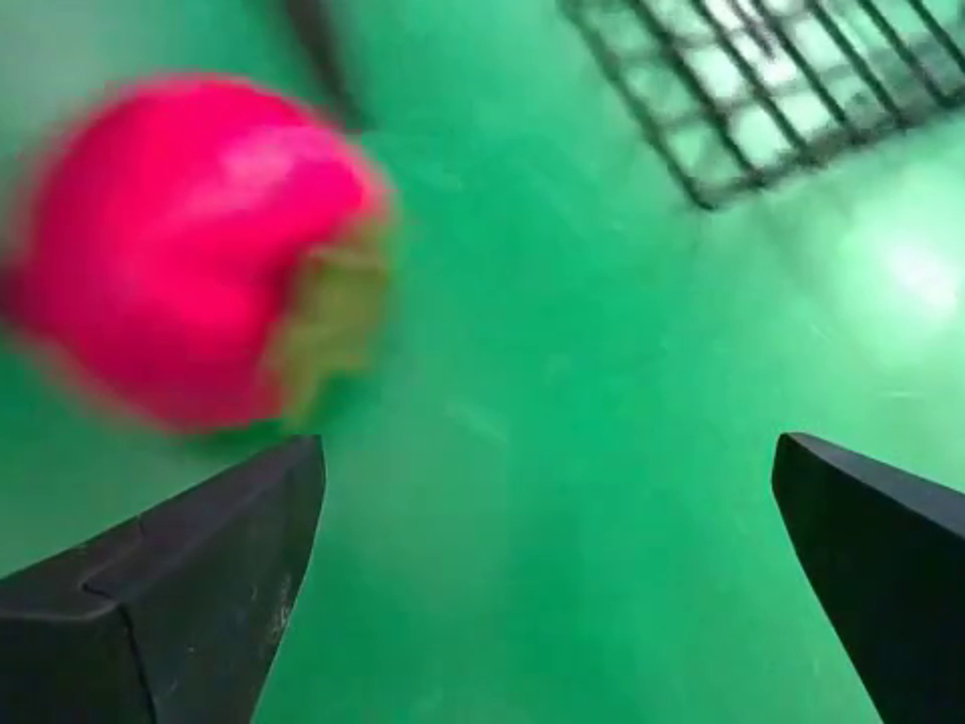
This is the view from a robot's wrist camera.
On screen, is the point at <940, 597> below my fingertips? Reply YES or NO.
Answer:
YES.
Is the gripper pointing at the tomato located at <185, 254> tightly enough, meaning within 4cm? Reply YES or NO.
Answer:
NO
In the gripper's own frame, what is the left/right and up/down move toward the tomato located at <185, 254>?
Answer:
Left: 0.071m, then up: 0.033m.
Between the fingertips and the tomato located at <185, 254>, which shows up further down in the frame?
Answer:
The fingertips.
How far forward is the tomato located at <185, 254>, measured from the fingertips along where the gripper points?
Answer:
Roughly 0.024m.
